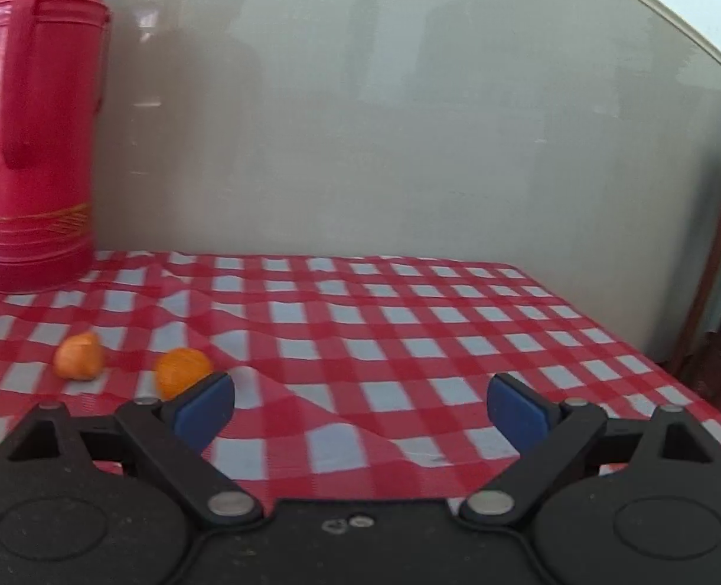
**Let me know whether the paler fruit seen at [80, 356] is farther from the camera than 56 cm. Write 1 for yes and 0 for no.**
0

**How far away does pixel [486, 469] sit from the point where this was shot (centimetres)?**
Approximately 24.9 cm.

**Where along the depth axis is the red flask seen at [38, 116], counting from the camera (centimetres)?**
Roughly 29.2 cm from the viewpoint.

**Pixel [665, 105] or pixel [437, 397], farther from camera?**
It's pixel [665, 105].

